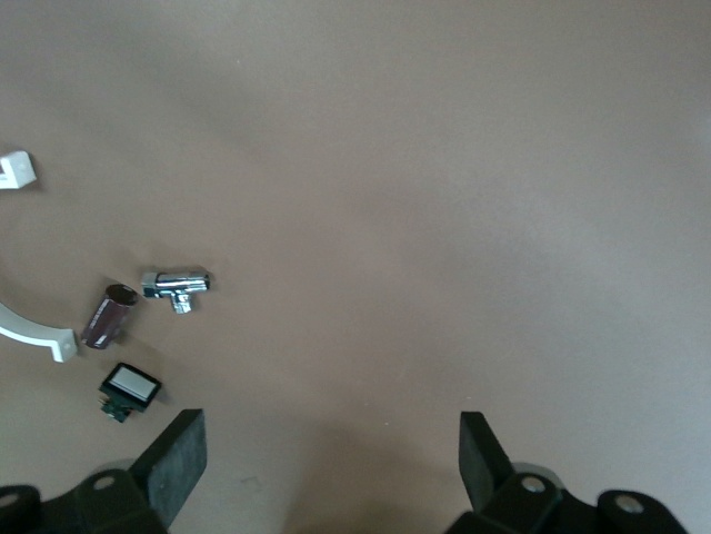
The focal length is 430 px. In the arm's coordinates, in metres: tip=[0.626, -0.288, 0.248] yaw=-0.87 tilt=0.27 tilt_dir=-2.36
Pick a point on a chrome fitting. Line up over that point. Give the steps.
Chrome fitting: pixel (176, 287)
Going straight down, the gripper lands at: (340, 242)
Gap right in the image ~ -0.153 m
Gap up in the image ~ -0.034 m
Image right, in the arm's axes = (cos(yaw), sin(yaw)) = (cos(-0.87), sin(-0.87)) = (0.645, -0.764)
Image up, in the arm's axes = (-sin(yaw), cos(yaw)) = (0.764, 0.645)
Move = gap right * image right + gap up * image up = -0.153 * (0.645, -0.764) + (-0.034) * (0.764, 0.645) = (-0.125, 0.095) m
Goal = tip + move = (0.626, -0.288) + (-0.125, 0.095) = (0.501, -0.193) m
Length of the move = sqrt((-0.125)**2 + 0.095**2) = 0.157 m
Lined up before moving (within 0.02 m)? 0.157 >= 0.02, so no
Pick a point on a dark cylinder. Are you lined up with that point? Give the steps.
Dark cylinder: pixel (108, 316)
Going straight down, the gripper lands at: (340, 242)
Gap right in the image ~ -0.220 m
Gap up in the image ~ -0.059 m
Image right, in the arm's axes = (cos(yaw), sin(yaw)) = (cos(-0.87), sin(-0.87)) = (0.645, -0.764)
Image up, in the arm's axes = (-sin(yaw), cos(yaw)) = (0.764, 0.645)
Move = gap right * image right + gap up * image up = -0.220 * (0.645, -0.764) + (-0.059) * (0.764, 0.645) = (-0.187, 0.130) m
Goal = tip + move = (0.626, -0.288) + (-0.187, 0.130) = (0.439, -0.158) m
Length of the move = sqrt((-0.187)**2 + 0.130**2) = 0.228 m
Lined up (within 0.02 m)? 0.228 >= 0.02, so no
